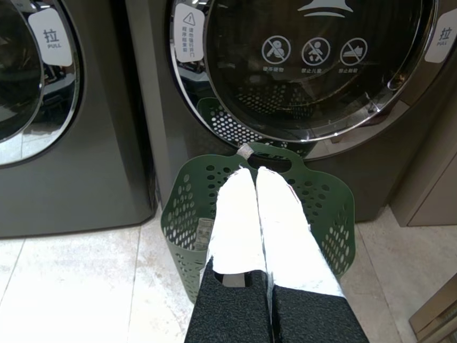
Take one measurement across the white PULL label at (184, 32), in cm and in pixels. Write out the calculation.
Physical size ≈ 5.1 cm
Opposite edges: (173, 32), (202, 33)
Size in the image = √((202 - 173)² + (33 - 32)²) = 29 px
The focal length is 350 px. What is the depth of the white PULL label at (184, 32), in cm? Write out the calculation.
Depth = focal length · physical size / size in the image = 350 · 5.1 / 29 = 61.6 cm
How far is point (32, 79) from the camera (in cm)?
66.7
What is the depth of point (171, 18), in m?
0.58
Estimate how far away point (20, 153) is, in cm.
76.4
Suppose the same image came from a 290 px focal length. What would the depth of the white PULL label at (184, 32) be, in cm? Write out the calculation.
Depth = focal length · physical size / size in the image = 290 · 5.1 / 29 = 51.0 cm
